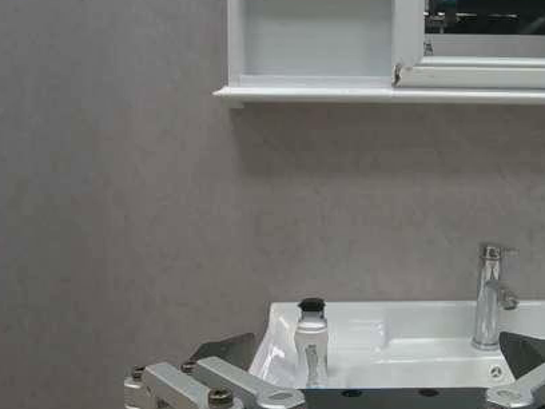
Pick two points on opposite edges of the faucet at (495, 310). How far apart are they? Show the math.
True size ≈ 19.1 cm
Endpoints: (492, 349), (501, 245)
Size in pixels = √((501 − 492)² + (349 − 245)²) = 104 px
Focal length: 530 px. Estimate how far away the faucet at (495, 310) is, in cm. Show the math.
Depth = focal length × true size ÷ size in pixels = 530 × 19.1 ÷ 104 = 97.3 cm
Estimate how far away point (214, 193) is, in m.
0.980
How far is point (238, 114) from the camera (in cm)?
96.8
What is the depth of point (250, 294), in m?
1.001
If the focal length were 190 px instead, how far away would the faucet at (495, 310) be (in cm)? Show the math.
Depth = focal length × true size ÷ size in pixels = 190 × 19.1 ÷ 104 = 34.9 cm
